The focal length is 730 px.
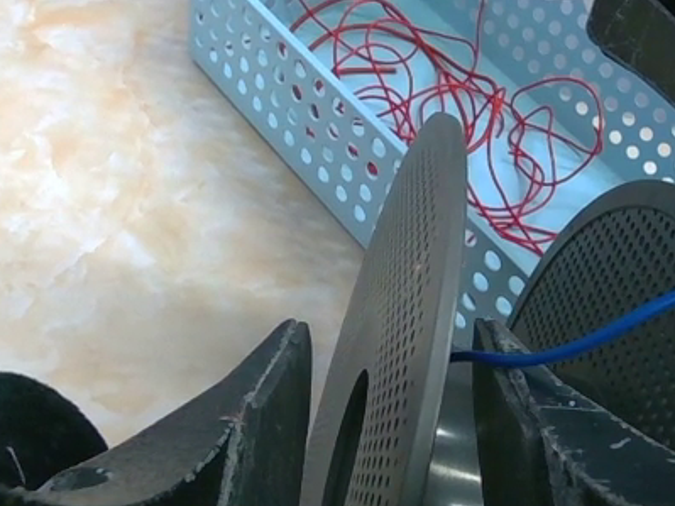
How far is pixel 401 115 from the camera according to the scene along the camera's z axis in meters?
0.451

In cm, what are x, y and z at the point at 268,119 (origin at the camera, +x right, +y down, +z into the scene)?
(-3.7, -7.3, 40.5)

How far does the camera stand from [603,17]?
0.589 ft

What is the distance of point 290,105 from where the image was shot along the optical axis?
14.89 inches

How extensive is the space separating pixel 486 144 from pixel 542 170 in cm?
3.8

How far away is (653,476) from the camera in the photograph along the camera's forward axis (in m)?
0.072

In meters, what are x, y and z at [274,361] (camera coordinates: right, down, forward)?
(-0.010, 0.017, 0.118)

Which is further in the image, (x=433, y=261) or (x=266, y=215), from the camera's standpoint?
(x=266, y=215)

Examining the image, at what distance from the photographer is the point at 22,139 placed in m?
0.386

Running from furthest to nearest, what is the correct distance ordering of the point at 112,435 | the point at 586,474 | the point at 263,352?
1. the point at 112,435
2. the point at 263,352
3. the point at 586,474

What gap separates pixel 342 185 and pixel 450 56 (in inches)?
7.06

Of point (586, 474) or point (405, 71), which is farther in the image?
point (405, 71)

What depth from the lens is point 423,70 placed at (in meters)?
0.486

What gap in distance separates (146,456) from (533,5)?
454 millimetres

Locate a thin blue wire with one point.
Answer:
(645, 315)

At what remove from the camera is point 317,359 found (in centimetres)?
34.0

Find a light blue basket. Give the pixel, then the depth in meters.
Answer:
(290, 61), 0.357 meters

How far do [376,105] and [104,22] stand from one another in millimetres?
174

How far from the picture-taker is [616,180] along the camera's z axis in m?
0.459
